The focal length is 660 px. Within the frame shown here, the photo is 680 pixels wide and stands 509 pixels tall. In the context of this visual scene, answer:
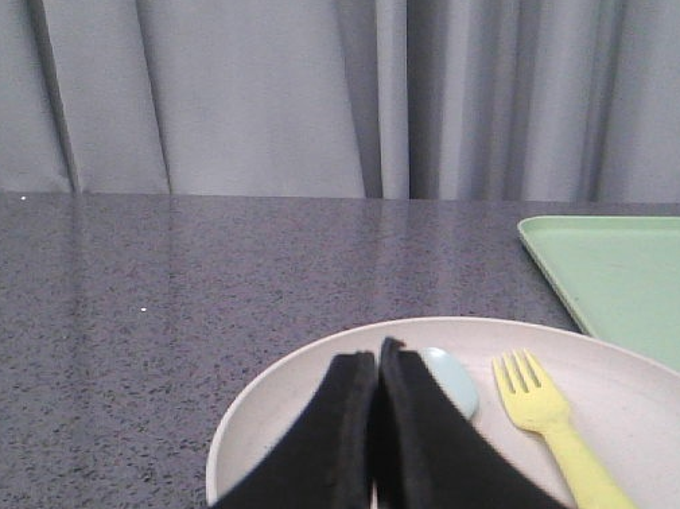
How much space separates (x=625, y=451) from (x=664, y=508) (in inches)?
1.25

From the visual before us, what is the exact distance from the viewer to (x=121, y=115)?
0.637 m

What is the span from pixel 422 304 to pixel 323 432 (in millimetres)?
326

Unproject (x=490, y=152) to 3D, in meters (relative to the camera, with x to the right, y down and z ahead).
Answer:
(0.154, -0.104, 0.667)

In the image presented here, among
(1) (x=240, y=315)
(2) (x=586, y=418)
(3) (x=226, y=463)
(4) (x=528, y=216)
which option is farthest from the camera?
(4) (x=528, y=216)

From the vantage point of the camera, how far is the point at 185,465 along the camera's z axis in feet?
0.879

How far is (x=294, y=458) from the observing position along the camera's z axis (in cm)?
8.2

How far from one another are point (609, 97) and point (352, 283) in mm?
378

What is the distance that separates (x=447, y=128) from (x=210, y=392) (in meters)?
0.406

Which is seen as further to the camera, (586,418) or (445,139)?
(445,139)

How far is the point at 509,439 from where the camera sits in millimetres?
280

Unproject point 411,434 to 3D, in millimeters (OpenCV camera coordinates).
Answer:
(9, 24, 88)

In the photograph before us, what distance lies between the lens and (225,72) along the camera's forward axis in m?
0.624

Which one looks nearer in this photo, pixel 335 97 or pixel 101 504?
pixel 101 504

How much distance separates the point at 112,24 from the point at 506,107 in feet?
1.236

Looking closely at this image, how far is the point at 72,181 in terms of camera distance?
0.673 meters

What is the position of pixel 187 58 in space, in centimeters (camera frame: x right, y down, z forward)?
(-14.1, -18.2, 62.2)

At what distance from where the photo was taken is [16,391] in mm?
323

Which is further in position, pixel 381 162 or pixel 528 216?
pixel 381 162

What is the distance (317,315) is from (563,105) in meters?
0.369

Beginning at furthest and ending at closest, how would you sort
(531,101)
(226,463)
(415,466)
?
(531,101) > (226,463) > (415,466)

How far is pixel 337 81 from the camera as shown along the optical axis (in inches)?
24.44

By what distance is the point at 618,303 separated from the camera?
0.405m
